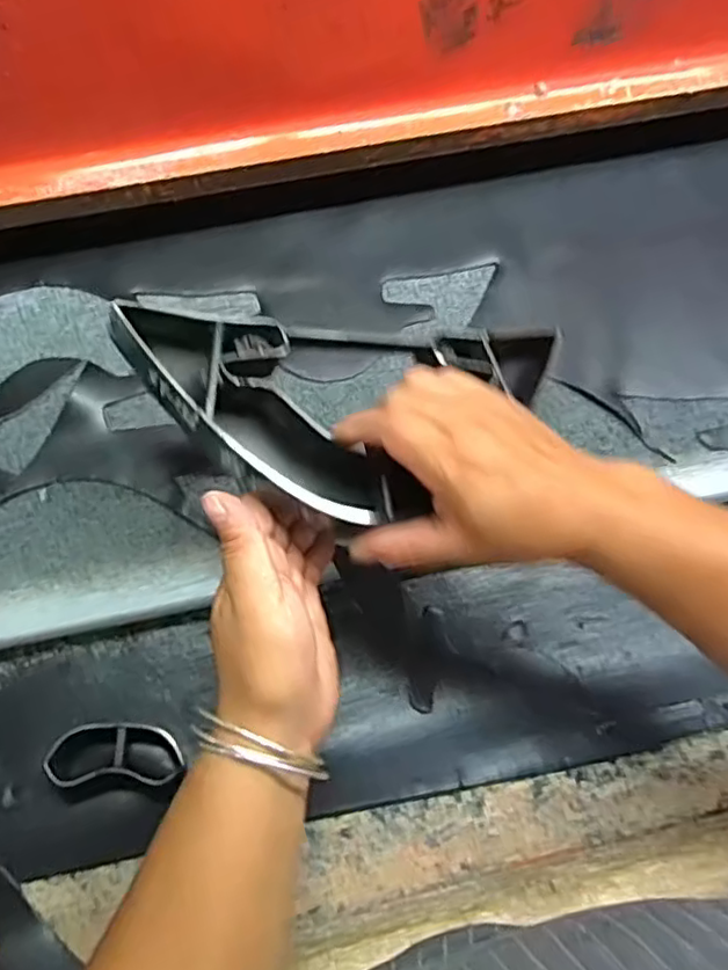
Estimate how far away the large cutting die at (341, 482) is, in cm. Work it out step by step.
Opposite edges: (110, 328), (548, 365)
Actual size ≈ 24.9 cm
Size in the image = √((548 - 110)² + (365 - 328)²) = 440 px
Focal length ≈ 740 px
Depth = focal length × actual size / size in the image = 740 × 24.9 / 440 = 41.9 cm
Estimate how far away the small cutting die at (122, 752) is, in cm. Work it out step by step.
Opposite edges: (43, 761), (184, 758)
Actual size ≈ 8.7 cm
Size in the image = √((184 - 43)² + (761 - 758)²) = 141 px
Depth = focal length × actual size / size in the image = 740 × 8.7 / 141 = 45.7 cm
